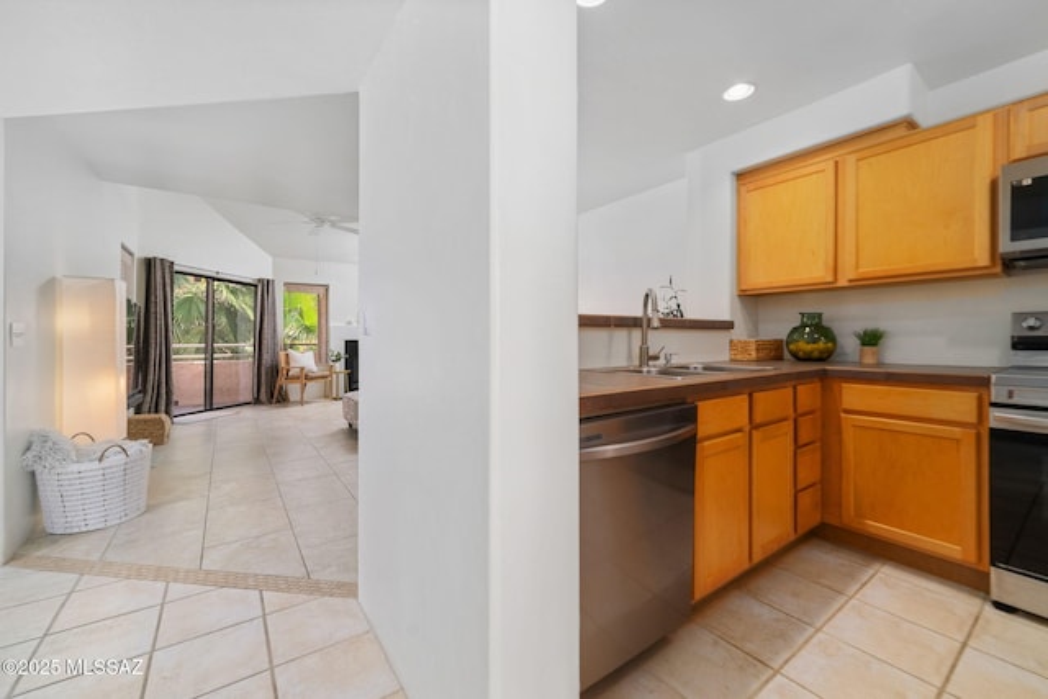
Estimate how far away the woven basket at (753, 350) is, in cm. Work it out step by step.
Edges: (729, 350), (784, 350)
True size ≈ 36.1 cm
Size in the image = 784 − 729 = 55 px
Focal length ≈ 420 px
Depth = focal length × true size / size in the image = 420 × 36.1 / 55 = 275.7 cm
